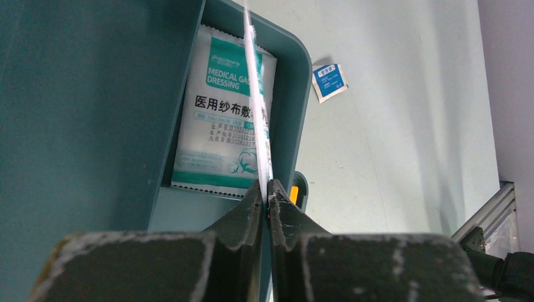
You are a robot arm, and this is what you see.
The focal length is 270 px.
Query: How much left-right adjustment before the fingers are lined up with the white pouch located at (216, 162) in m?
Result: Maybe 0.031 meters to the left.
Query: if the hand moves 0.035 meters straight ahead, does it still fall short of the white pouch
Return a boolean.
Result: false
